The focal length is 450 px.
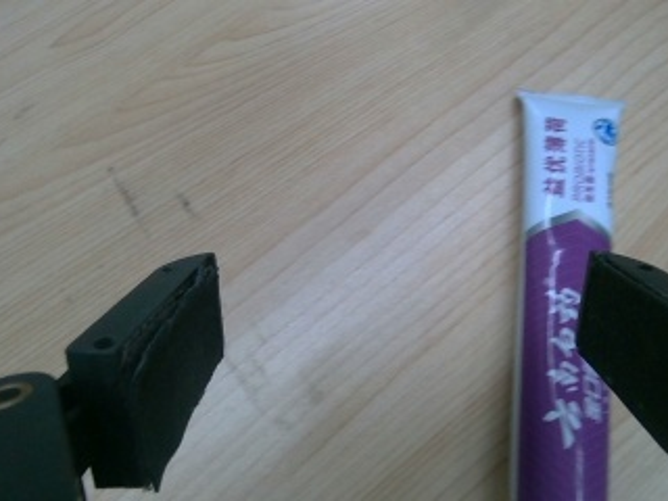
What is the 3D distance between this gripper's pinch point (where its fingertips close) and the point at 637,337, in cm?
5.4

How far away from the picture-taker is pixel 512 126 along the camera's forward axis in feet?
0.668

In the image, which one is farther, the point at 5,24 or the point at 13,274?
the point at 5,24

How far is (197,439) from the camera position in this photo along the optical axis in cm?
17.7

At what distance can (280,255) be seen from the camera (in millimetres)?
196

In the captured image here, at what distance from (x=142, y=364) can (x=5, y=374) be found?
0.548 feet

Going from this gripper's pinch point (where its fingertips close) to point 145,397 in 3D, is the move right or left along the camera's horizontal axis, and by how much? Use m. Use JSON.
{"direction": "left", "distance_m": 0.043}

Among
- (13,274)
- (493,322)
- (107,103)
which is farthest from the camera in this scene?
(107,103)

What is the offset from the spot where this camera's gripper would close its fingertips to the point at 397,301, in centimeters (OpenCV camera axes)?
(1.2, 1.3, 7.2)

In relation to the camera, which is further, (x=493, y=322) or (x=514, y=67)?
(x=514, y=67)

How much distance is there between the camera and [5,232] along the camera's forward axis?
0.691 ft

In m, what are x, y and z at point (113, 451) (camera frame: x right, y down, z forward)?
(-0.032, 0.030, 0.068)

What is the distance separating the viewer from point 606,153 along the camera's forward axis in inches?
7.14

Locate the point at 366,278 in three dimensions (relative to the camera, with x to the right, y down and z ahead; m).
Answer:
(0.014, 0.012, 0.189)

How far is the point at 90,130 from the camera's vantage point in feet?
0.729

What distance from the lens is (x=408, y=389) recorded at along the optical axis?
17.5 cm

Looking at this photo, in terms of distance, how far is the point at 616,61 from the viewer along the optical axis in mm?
209

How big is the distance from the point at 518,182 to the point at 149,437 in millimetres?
177

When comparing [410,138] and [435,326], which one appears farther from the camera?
[410,138]

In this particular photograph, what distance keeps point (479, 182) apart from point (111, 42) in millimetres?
198

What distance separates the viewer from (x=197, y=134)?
217 mm

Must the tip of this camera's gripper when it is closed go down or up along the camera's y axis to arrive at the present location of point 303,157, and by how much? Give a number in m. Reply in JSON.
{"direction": "up", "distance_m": 0.050}

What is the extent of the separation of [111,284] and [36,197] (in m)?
0.060

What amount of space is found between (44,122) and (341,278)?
16.6 centimetres

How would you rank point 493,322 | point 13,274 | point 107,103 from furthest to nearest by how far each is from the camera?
point 107,103
point 13,274
point 493,322

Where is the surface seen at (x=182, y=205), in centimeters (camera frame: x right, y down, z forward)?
(-6.8, -2.0, 20.7)

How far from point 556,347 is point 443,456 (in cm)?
5.8
